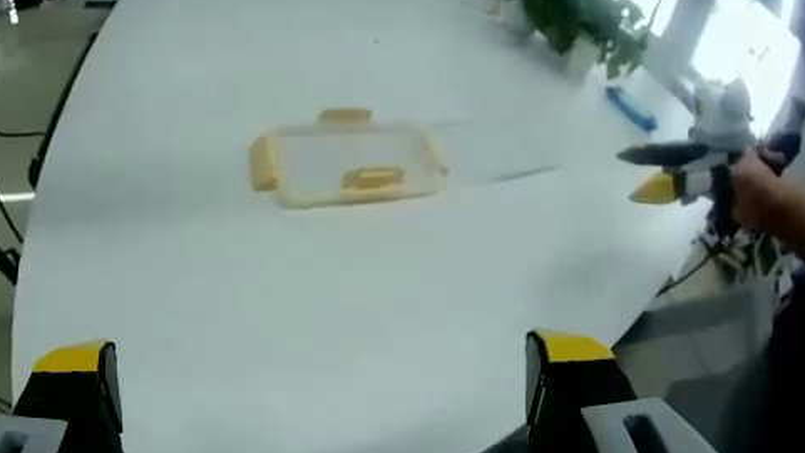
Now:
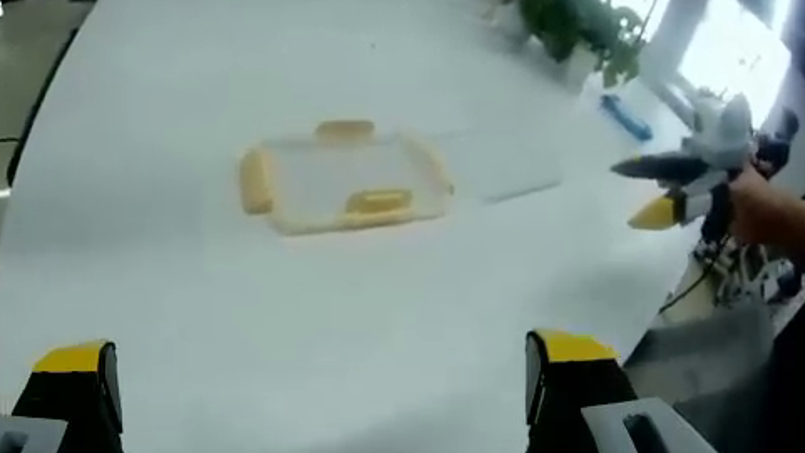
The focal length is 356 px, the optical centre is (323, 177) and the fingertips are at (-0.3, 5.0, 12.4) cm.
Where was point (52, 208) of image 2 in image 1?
[75, 193]
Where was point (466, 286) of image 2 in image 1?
[459, 259]
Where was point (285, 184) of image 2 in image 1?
[290, 165]
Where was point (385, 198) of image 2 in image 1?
[379, 175]
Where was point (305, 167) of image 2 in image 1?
[308, 151]
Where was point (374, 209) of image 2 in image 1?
[368, 185]
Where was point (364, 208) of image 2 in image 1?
[359, 184]
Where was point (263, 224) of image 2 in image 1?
[268, 200]
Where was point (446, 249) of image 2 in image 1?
[439, 224]
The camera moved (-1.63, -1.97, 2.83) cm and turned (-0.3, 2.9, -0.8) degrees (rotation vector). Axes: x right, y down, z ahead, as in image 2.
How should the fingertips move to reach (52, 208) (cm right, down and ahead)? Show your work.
Same point in image 1: (75, 193)
Lens distortion: too large to triangulate
Depth ≈ 24.4 cm
Right of the camera ≈ -23.8 cm
Down from the camera ≈ 2.7 cm
From the fingertips = (right, down, depth) - fingertips = (-23.8, 2.7, 24.4) - (-0.3, 5.0, 12.4) = (-23.5, -2.3, 12.0) cm
Would the fingertips close on that exact spot? no
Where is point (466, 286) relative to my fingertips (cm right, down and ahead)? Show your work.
Same point in image 1: (459, 259)
Lens distortion: too large to triangulate
Depth ≈ 27.3 cm
Right of the camera ≈ 12.0 cm
Down from the camera ≈ 9.2 cm
From the fingertips = (right, down, depth) - fingertips = (12.0, 9.2, 27.3) - (-0.3, 5.0, 12.4) = (12.3, 4.2, 14.9) cm
Would the fingertips close on that exact spot? no
